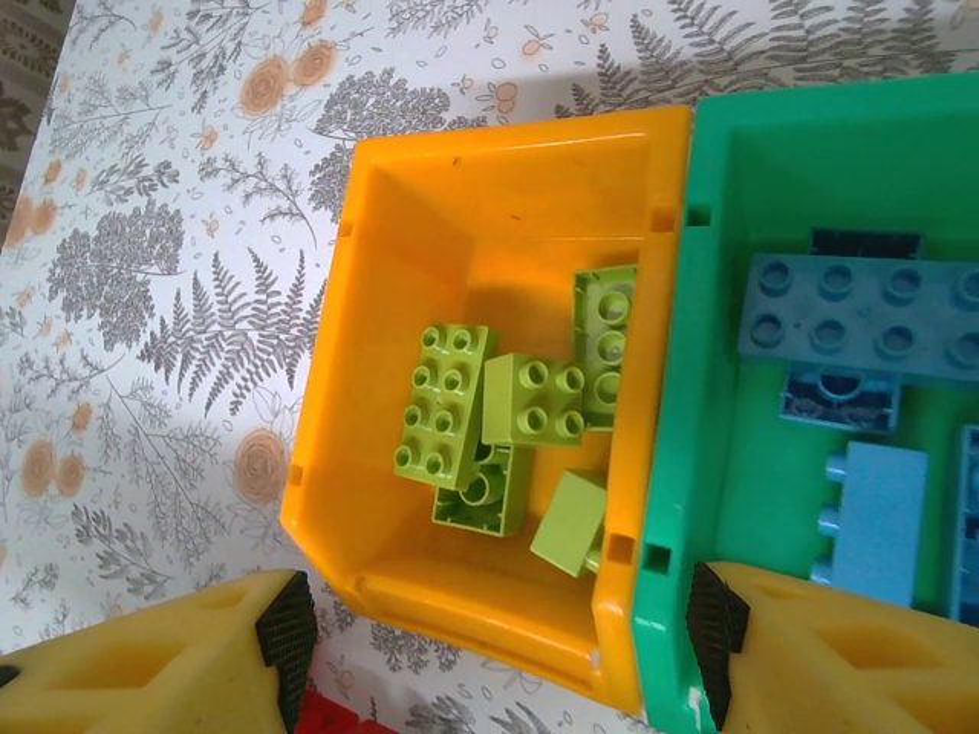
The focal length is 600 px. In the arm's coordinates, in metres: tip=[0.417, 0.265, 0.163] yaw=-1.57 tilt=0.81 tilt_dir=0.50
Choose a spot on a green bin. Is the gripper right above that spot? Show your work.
Green bin: at (765, 490)
Where the gripper would land: (619, 564)
Offset right in the picture ≈ 0.033 m
Offset up in the picture ≈ 0.020 m
Picture right, in the arm's axes = (cos(yaw), sin(yaw)) = (cos(-1.57), sin(-1.57)) = (0.001, -1.000)
Picture up, in the arm's axes = (-sin(yaw), cos(yaw)) = (1.000, 0.001)
Move = offset right * picture right + offset up * picture up = 0.033 * (0.001, -1.000) + 0.020 * (1.000, 0.001) = (0.020, -0.033) m
New position = tip + move = (0.417, 0.265) + (0.020, -0.033) = (0.437, 0.232) m
Length of the move = sqrt(0.020^2 + (-0.033)^2) = 0.039 m
Lined up (within 0.02 m)? 0.039 >= 0.02, so no
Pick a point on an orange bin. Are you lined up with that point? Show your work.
Orange bin: at (459, 199)
Where the gripper would land: (619, 564)
Offset right in the picture ≈ -0.060 m
Offset up in the picture ≈ 0.132 m
Picture right, in the arm's axes = (cos(yaw), sin(yaw)) = (cos(-1.57), sin(-1.57)) = (0.001, -1.000)
Picture up, in the arm's axes = (-sin(yaw), cos(yaw)) = (1.000, 0.001)
Move = offset right * picture right + offset up * picture up = -0.060 * (0.001, -1.000) + 0.132 * (1.000, 0.001) = (0.132, 0.060) m
New position = tip + move = (0.417, 0.265) + (0.132, 0.060) = (0.549, 0.325) m
Length of the move = sqrt(0.132^2 + 0.060^2) = 0.145 m
Lined up (within 0.02 m)? 0.145 >= 0.02, so no
